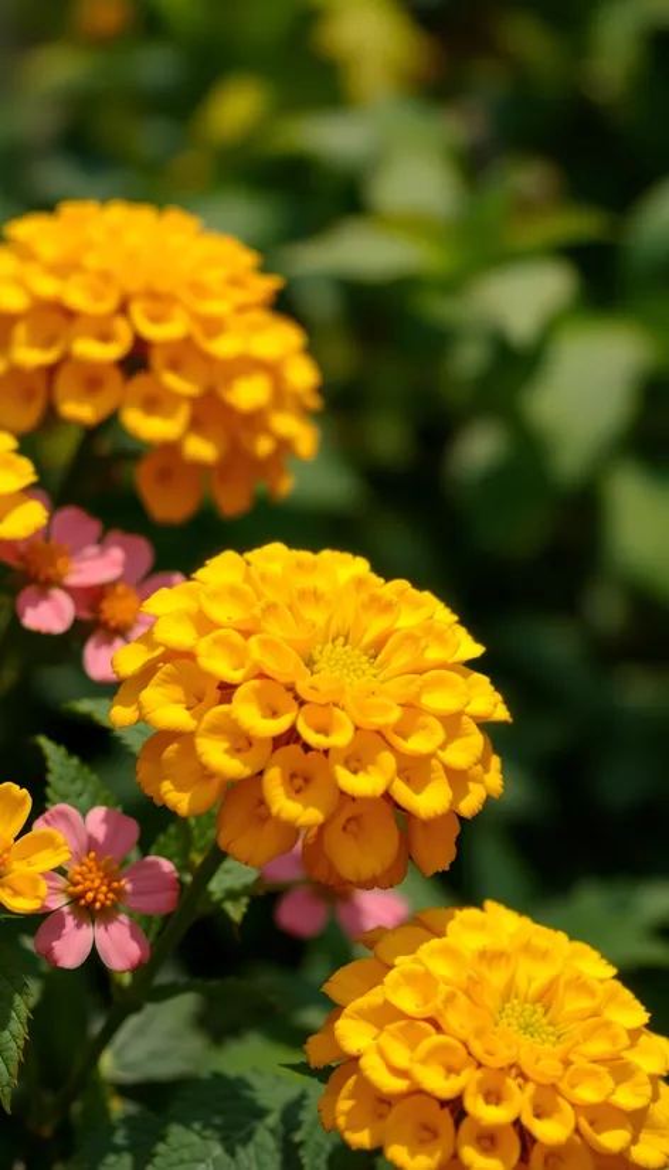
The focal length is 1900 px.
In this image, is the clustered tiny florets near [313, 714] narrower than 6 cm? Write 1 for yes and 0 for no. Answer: 1
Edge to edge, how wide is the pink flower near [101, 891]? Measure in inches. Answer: 0.7 in wide.
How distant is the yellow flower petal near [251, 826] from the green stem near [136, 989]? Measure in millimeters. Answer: Roughly 31 mm.
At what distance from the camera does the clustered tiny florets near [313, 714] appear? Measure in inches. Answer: I'd say 7.4 in.
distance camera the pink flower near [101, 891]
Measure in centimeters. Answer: I'd estimate 20.3 cm.
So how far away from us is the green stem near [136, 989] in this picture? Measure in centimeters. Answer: I'd say 20.9 cm.
